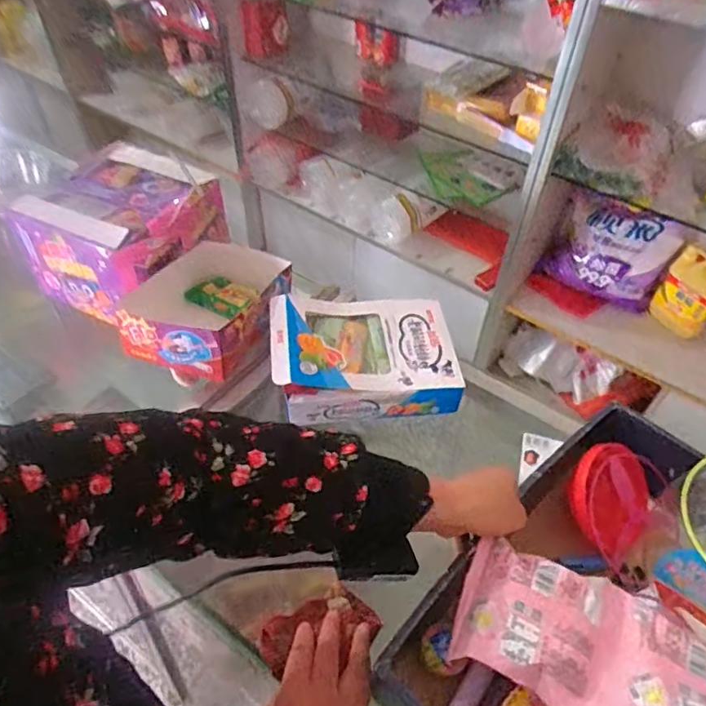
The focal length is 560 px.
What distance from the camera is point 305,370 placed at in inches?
25.01

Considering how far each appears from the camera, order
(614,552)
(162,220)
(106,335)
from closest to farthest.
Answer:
(614,552) < (162,220) < (106,335)

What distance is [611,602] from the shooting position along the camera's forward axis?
1.499 feet

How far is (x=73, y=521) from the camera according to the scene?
0.294 m

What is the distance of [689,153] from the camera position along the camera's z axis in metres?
1.246

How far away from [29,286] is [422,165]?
1.097m

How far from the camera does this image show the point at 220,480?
371 mm

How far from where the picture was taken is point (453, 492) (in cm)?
45.8

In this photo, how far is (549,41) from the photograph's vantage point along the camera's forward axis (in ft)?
3.681

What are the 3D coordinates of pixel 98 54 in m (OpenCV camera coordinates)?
(-0.927, -1.088, 2.061)

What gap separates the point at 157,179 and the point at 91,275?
17.3 centimetres

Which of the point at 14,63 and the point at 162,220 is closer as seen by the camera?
the point at 162,220

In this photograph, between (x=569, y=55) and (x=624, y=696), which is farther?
(x=569, y=55)

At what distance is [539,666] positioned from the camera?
40.5 cm

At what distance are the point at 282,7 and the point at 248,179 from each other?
57.2 centimetres

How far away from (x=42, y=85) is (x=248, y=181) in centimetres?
107.1

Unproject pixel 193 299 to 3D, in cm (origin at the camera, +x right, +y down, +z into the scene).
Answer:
(-22.1, -7.4, 78.0)

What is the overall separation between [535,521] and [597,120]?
3.154 ft

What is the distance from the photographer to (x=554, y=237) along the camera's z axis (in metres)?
1.474

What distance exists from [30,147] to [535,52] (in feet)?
3.246

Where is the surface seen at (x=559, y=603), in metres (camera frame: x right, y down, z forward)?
(0.163, 0.197, 0.434)

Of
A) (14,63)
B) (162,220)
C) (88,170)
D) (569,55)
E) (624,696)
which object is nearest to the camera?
(624,696)
